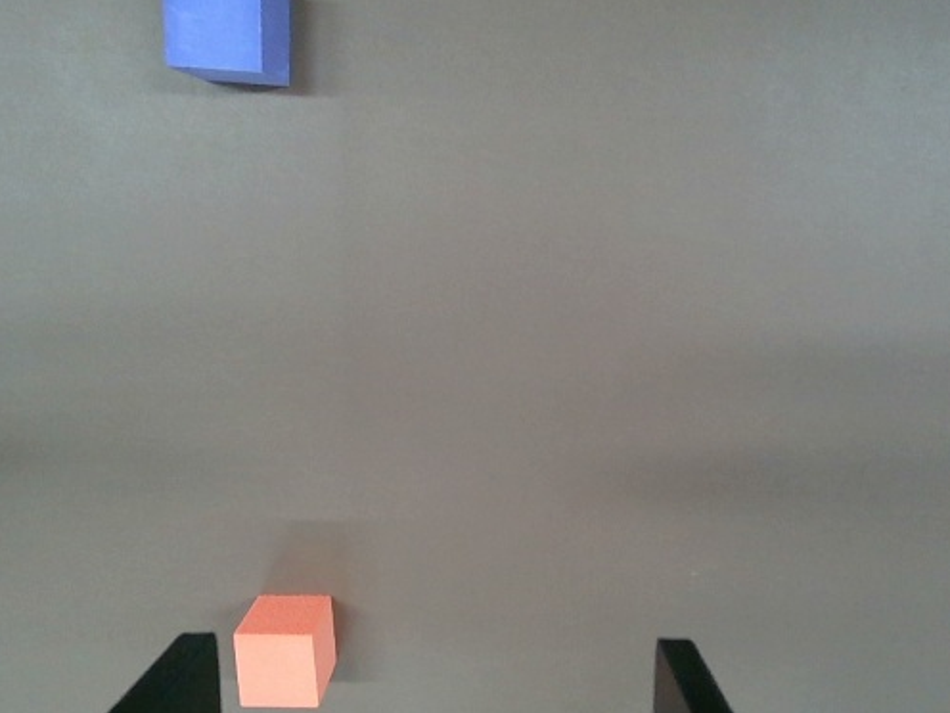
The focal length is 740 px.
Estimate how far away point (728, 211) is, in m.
0.525
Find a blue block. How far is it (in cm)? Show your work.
Pixel: (226, 10)
Edges: (163, 19), (289, 25)
Size in the image = sqrt((289 - 163)^2 + (25 - 19)^2) = 126 px
True size ≈ 7.7 cm
Depth = focal length * true size / size in the image = 740 * 7.7 / 126 = 45.2 cm
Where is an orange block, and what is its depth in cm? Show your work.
Pixel: (286, 633)
Edges: (285, 595), (285, 706)
Size in the image = 706 - 595 = 111 px
True size ≈ 8.3 cm
Depth = focal length * true size / size in the image = 740 * 8.3 / 111 = 55.3 cm
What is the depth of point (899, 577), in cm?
59.3
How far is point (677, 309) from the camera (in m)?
0.543
